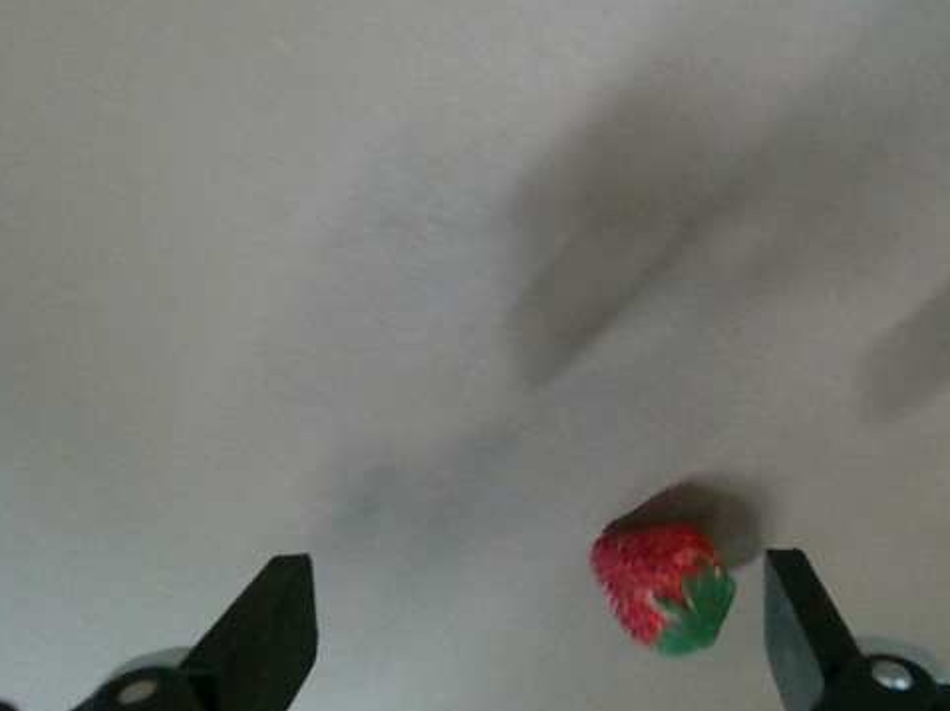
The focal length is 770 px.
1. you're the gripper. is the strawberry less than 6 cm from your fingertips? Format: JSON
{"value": true}
